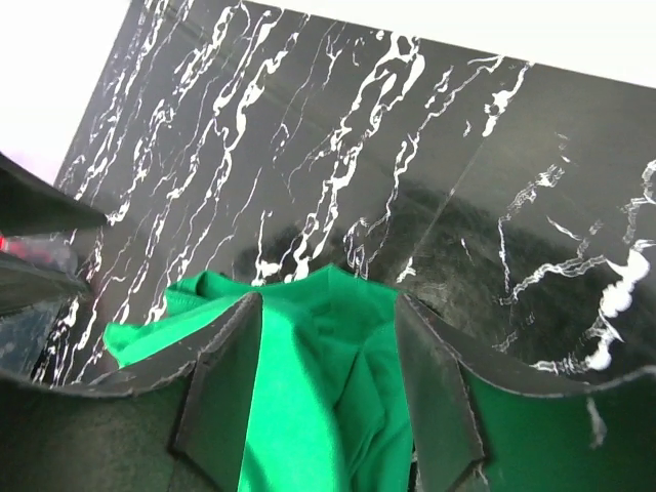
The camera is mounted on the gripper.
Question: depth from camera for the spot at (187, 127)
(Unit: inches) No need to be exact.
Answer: 16

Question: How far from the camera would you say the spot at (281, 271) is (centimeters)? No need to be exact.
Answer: 29

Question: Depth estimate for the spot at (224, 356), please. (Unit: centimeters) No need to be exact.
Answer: 10

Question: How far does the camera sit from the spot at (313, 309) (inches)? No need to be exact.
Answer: 10

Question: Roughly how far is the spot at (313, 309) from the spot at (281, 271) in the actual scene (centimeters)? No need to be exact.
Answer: 5

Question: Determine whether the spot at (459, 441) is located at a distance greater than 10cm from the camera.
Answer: no

